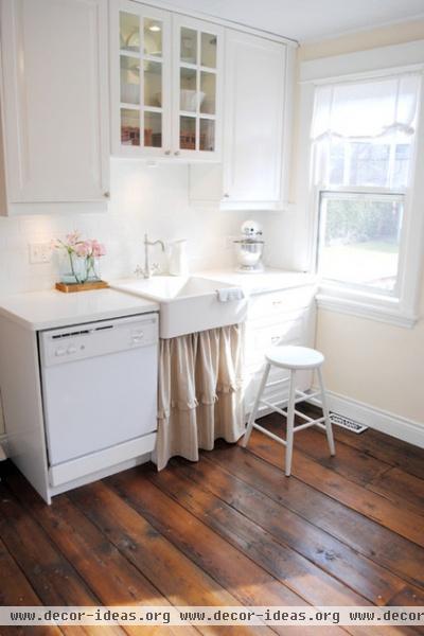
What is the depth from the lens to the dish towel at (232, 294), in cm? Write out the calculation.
Edge pixels: (216, 296), (244, 292)
True span parallel to the image plane ≈ 14.9 cm
Span in the image = √((244 − 216)² + (296 − 292)²) = 28 px
Focal length ≈ 540 px
Distance = focal length × true span ÷ span in the image = 540 × 14.9 ÷ 28 = 287.4 cm
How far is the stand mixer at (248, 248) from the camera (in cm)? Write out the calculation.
Edge pixels: (249, 220), (249, 271)
True span parallel to the image plane ≈ 34.6 cm
Span in the image = 271 − 220 = 51 px
Distance = focal length × true span ÷ span in the image = 540 × 34.6 ÷ 51 = 366.4 cm
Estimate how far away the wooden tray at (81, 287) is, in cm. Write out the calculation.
Edge pixels: (55, 287), (108, 285)
True span parallel to the image plane ≈ 29.6 cm
Span in the image = √((108 − 55)² + (287 − 285)²) = 53 px
Distance = focal length × true span ÷ span in the image = 540 × 29.6 ÷ 53 = 301.6 cm
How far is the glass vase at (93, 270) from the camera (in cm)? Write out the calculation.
Edge pixels: (93, 257), (93, 281)
True span parallel to the image plane ≈ 13.3 cm
Span in the image = 281 − 257 = 24 px
Distance = focal length × true span ÷ span in the image = 540 × 13.3 ÷ 24 = 299.2 cm
